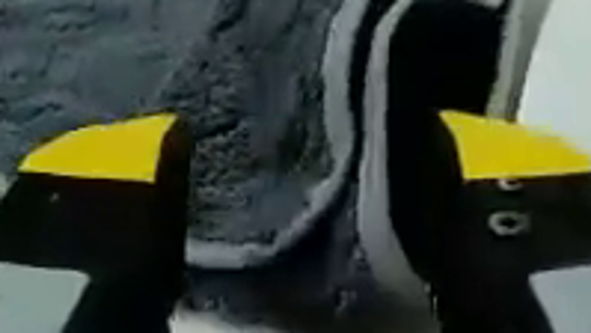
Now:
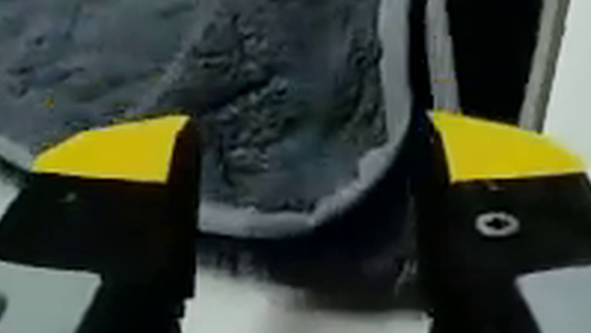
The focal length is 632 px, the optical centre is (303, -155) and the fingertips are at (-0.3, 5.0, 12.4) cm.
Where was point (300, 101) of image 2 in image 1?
[262, 143]
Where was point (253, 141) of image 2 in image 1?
[221, 179]
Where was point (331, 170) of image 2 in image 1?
[287, 204]
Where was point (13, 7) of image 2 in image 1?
out of view
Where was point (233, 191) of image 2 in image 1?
[200, 228]
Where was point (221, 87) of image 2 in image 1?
[192, 134]
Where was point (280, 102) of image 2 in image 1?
[245, 144]
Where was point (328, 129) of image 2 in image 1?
[283, 166]
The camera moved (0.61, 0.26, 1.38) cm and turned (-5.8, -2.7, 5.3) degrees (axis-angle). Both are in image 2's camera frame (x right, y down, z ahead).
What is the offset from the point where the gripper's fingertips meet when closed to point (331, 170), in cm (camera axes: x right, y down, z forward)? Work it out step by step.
In image 1: (287, 204)
Lens distortion: too large to triangulate
Estimated depth ≈ 14.0 cm
Right of the camera ≈ 0.7 cm
Down from the camera ≈ 8.0 cm
From the fingertips = (right, down, depth) − fingertips = (0.7, 8.0, 14.0) − (-0.3, 5.0, 12.4) = (1.0, 3.0, 1.6) cm
Is that point where the fingertips would close? no
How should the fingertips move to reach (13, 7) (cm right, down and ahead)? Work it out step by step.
In image 1: out of view, so can't triangulate
Estimated depth ≈ 24.7 cm
Right of the camera ≈ -12.6 cm
Down from the camera ≈ 7.0 cm
From the fingertips = (right, down, depth) − fingertips = (-12.6, 7.0, 24.7) − (-0.3, 5.0, 12.4) = (-12.3, 2.0, 12.3) cm
Is that point where the fingertips would close? no
